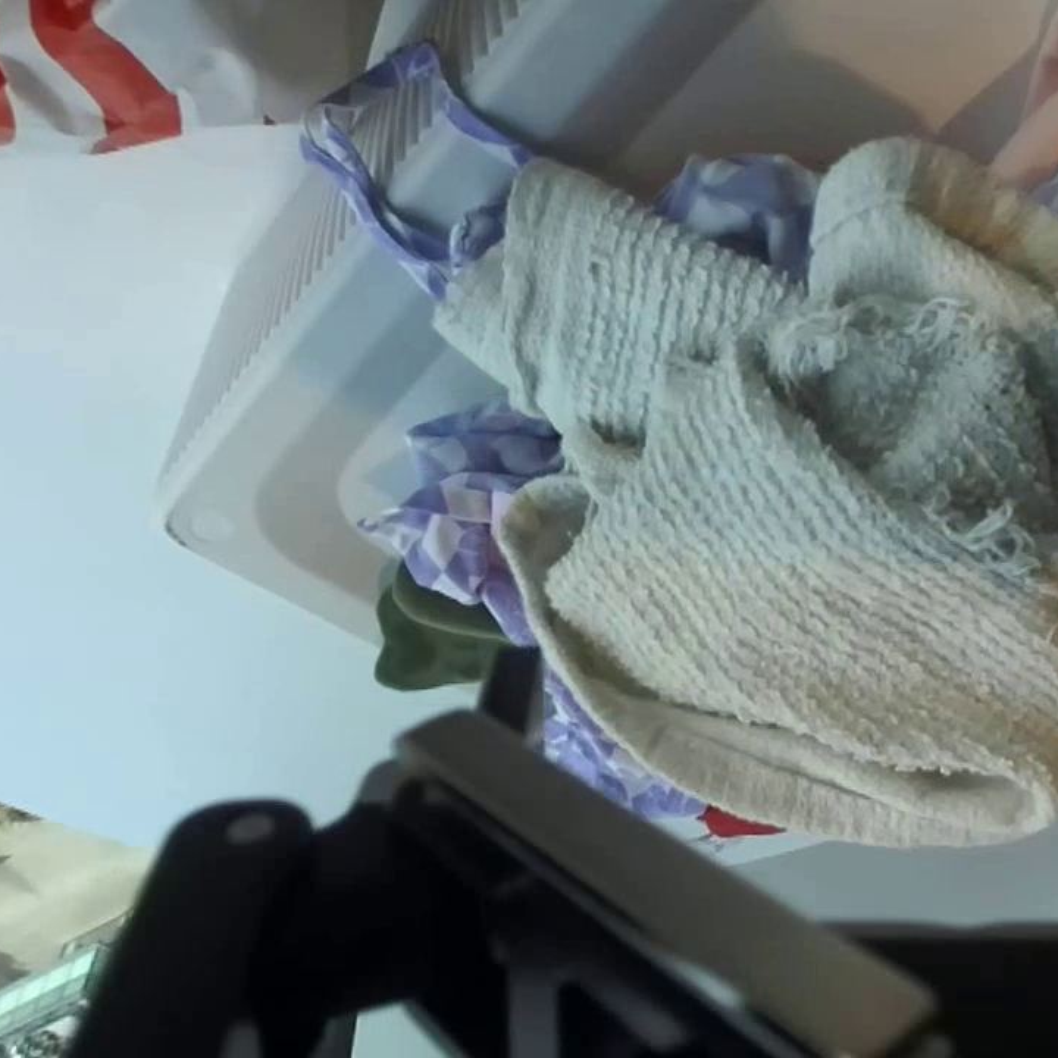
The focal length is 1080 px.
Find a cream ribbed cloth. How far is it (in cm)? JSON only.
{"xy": [911, 497], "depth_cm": 21.4}
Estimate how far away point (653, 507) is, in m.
0.234
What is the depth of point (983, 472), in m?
0.209
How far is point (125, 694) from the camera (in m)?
0.673
